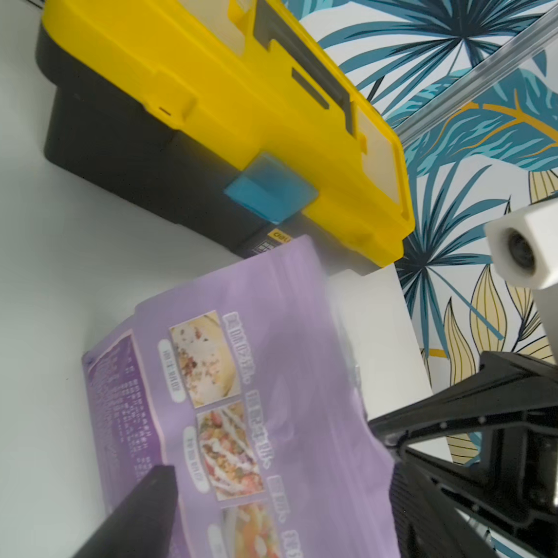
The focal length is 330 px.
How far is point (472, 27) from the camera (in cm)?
53.8
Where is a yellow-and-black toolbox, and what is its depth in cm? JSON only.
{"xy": [220, 101], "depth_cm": 23.0}
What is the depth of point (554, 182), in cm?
56.4
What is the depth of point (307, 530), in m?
0.143
